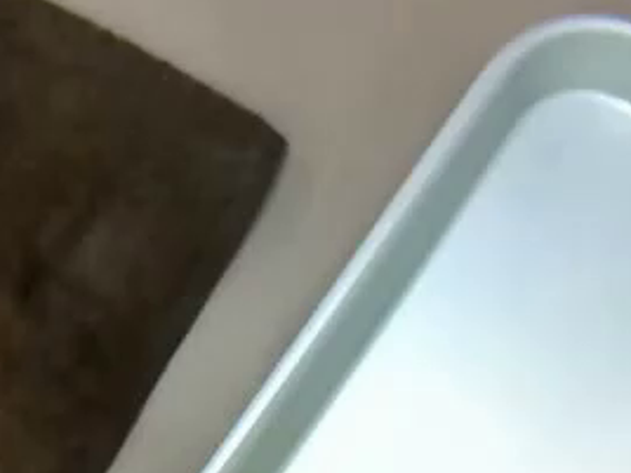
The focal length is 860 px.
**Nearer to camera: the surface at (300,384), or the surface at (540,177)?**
the surface at (300,384)

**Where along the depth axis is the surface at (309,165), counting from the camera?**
26.6 centimeters

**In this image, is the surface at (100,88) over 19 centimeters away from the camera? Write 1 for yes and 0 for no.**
1

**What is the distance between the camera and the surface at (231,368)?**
24.6 centimeters

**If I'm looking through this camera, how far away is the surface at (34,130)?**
26.0 centimeters

